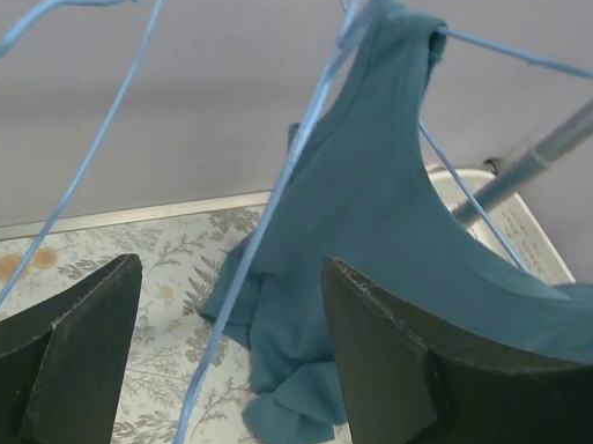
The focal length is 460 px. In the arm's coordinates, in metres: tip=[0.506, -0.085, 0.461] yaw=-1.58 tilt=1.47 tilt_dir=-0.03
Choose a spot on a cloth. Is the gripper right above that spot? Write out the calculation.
Cloth: pixel (362, 205)
Going straight down, the gripper lands at: (125, 435)
Error right in the picture ≈ 0.167 m
Error up in the picture ≈ 0.166 m
Picture right, in the arm's axes = (cos(yaw), sin(yaw)) = (cos(-1.58), sin(-1.58)) = (-0.009, -1.000)
Picture up, in the arm's axes = (-sin(yaw), cos(yaw)) = (1.000, -0.009)
Move = error right · picture right + error up · picture up = 0.167 · (-0.009, -1.000) + 0.166 · (1.000, -0.009) = (0.164, -0.168) m
Target = tip + move = (0.506, -0.085) + (0.164, -0.168) = (0.670, -0.253) m
Length of the move = √(0.164² + (-0.168)²) = 0.235 m
Lined up (within 0.02 m)? 0.235 ≥ 0.02, so no
